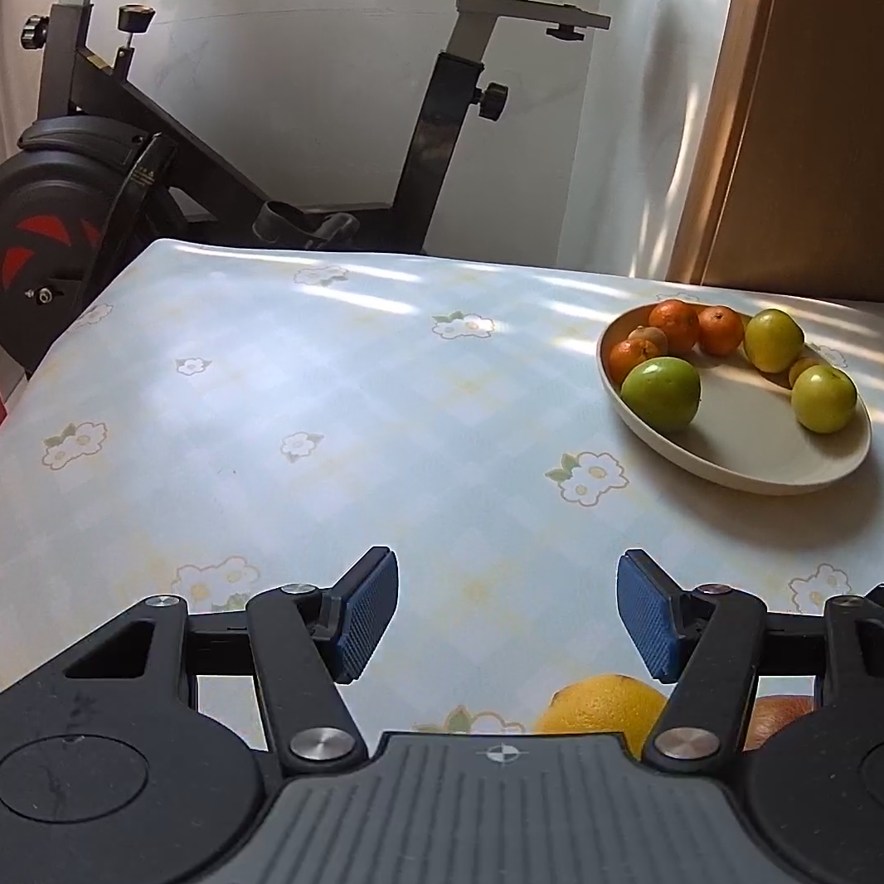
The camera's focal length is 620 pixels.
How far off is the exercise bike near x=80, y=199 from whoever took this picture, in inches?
28.7
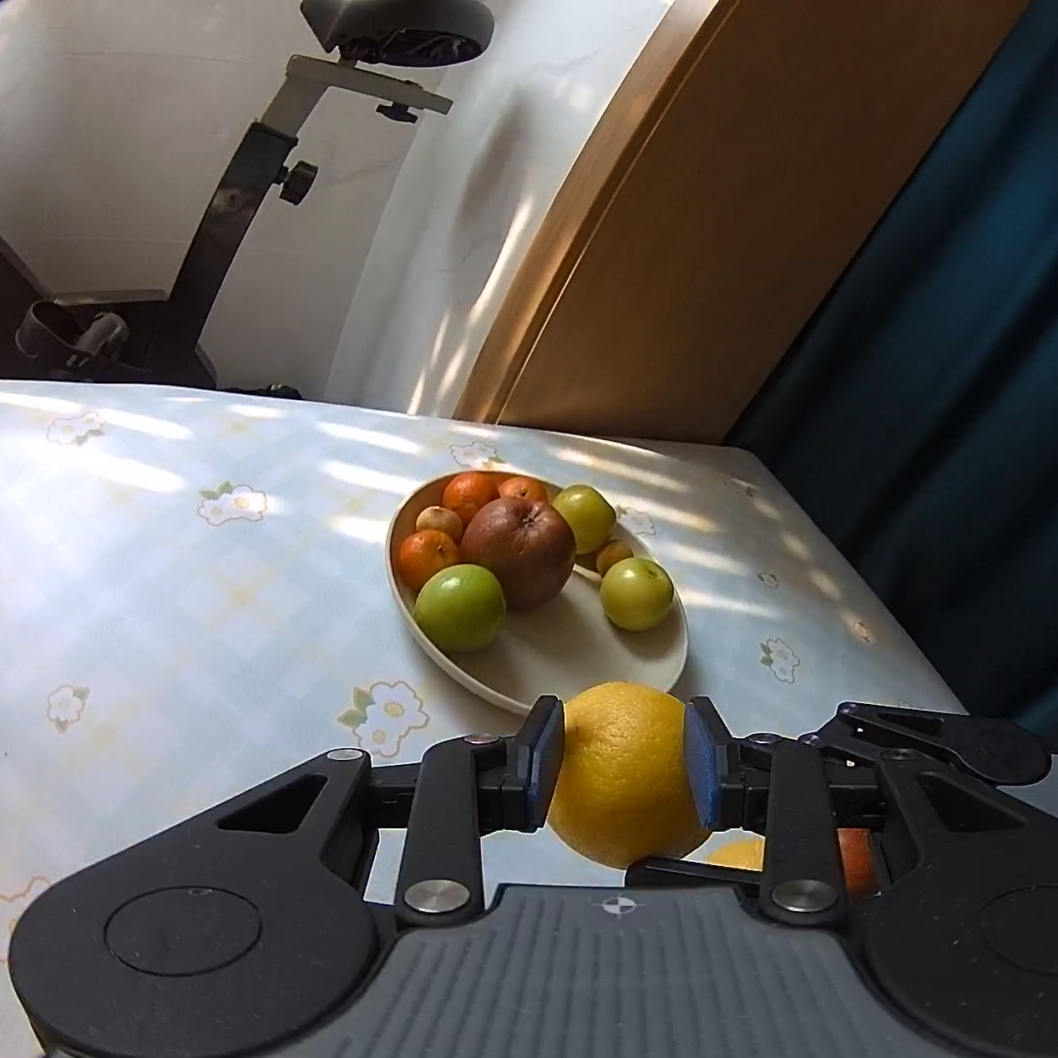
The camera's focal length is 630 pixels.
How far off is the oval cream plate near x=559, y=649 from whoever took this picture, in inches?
14.6
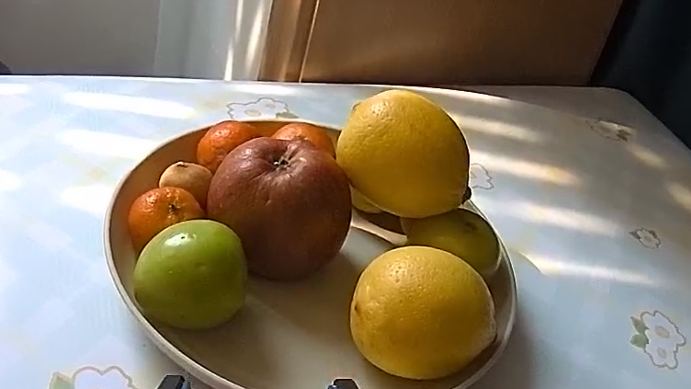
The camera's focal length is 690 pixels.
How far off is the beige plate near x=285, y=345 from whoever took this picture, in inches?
11.8
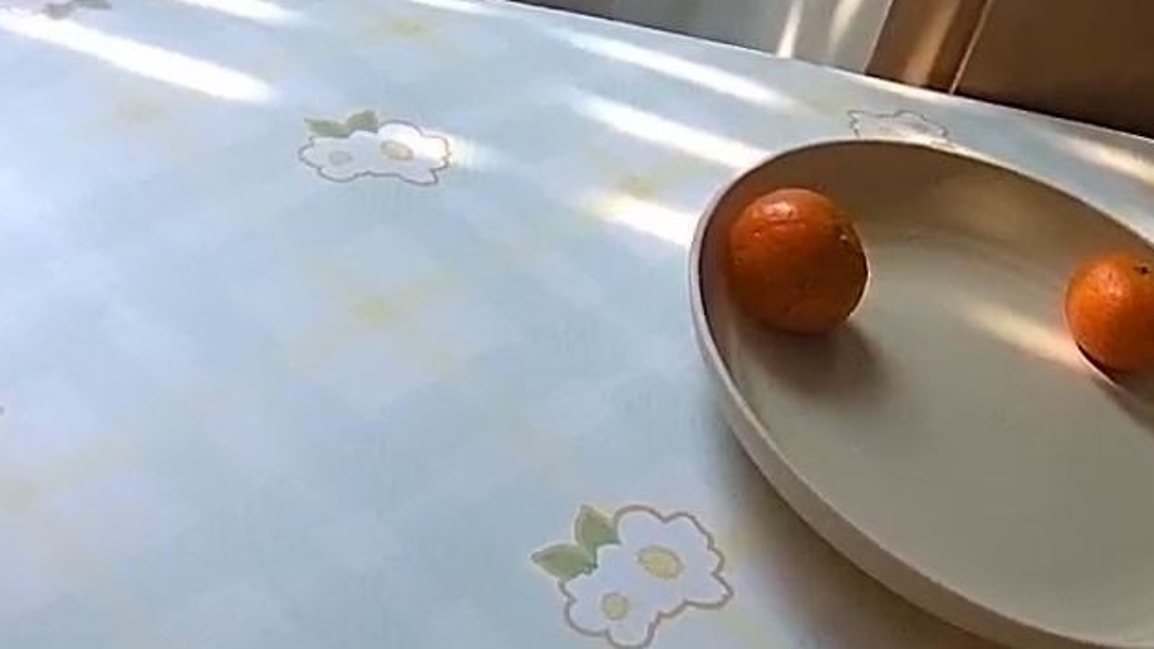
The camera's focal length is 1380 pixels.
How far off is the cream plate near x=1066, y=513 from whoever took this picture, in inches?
13.6
